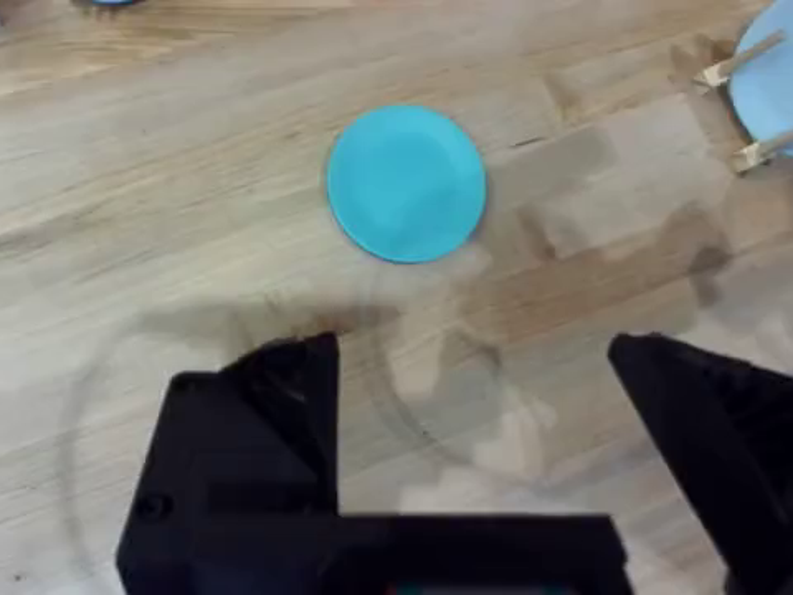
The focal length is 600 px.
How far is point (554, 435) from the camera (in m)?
0.430
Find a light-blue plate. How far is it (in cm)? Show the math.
Pixel: (403, 174)
Edge pixels: (326, 184), (486, 184)
Apparent span = 486 − 326 = 160 px
Actual span ≈ 11.7 cm
Distance = focal length × actual span / apparent span = 600 × 11.7 / 160 = 43.9 cm
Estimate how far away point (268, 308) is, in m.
0.414
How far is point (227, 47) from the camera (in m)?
0.431
